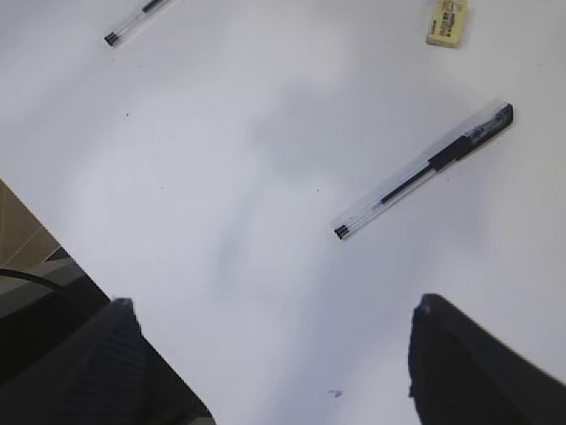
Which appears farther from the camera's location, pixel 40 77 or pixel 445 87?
pixel 40 77

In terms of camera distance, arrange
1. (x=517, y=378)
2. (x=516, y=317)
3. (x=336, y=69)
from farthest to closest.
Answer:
(x=336, y=69), (x=516, y=317), (x=517, y=378)

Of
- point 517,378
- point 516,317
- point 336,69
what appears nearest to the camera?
point 517,378

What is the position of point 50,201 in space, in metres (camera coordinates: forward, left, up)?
(0.398, 0.180, 0.009)

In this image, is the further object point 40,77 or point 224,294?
point 40,77

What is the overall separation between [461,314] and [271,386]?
27.9 cm

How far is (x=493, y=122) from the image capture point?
0.361 m

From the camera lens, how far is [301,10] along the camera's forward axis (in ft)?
1.288

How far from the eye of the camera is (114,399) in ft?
0.334

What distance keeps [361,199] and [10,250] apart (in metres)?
1.061

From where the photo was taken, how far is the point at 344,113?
38.0 cm

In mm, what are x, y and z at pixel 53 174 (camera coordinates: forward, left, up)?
(400, 179, 30)

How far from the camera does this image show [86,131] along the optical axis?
1.317 feet

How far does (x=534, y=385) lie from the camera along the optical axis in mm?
81

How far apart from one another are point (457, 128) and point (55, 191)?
30.6cm

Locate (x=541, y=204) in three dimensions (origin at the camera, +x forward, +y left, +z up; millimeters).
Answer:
(358, -178, 5)

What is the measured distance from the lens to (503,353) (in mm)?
91

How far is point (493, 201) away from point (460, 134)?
52 mm

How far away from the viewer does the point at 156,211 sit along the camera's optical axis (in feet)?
1.270

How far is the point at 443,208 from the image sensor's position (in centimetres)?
36.5

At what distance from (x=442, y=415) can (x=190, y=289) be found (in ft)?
0.961

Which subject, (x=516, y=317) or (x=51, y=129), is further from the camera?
(x=51, y=129)
